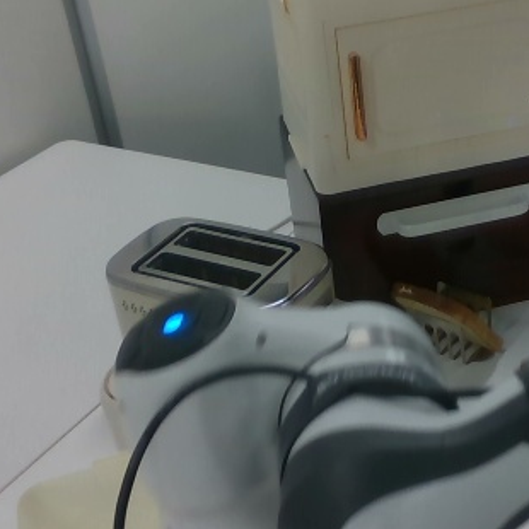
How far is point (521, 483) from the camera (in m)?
0.475
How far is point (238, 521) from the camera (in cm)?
56.2
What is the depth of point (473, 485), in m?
0.468
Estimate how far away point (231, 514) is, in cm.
55.8
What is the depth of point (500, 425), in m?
0.465
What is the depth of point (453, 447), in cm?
46.6
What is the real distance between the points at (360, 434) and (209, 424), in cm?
9.0
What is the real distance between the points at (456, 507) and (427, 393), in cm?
6.9
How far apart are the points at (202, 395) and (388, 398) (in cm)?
9.4
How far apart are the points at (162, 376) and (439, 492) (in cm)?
15.0
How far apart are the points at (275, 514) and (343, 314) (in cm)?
11.7
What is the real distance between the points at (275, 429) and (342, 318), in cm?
6.9
